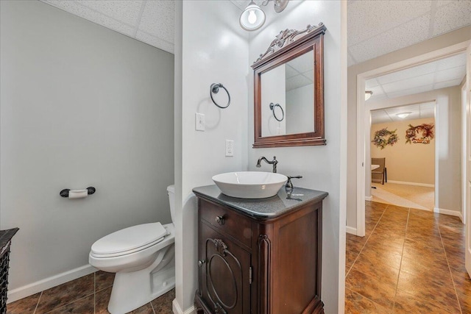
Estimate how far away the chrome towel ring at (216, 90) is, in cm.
124.2
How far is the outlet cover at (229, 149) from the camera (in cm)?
135.7
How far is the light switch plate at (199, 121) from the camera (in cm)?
116.3
